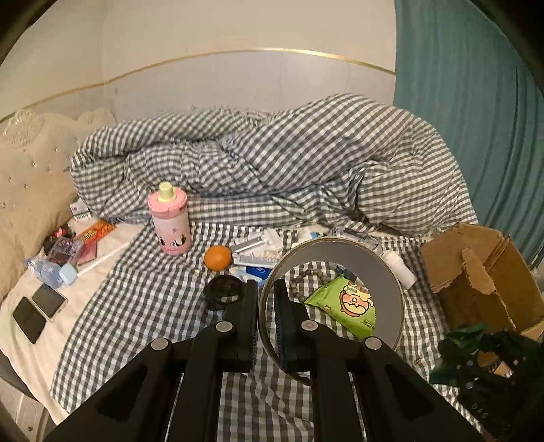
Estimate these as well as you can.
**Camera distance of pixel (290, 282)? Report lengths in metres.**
Around 0.398 m

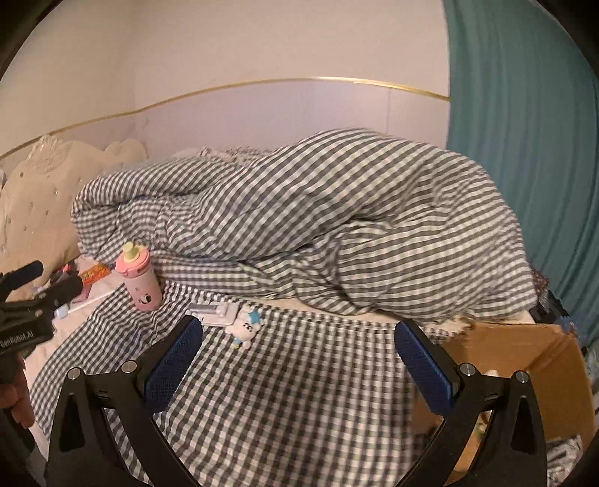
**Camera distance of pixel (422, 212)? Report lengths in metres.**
Around 0.385 m

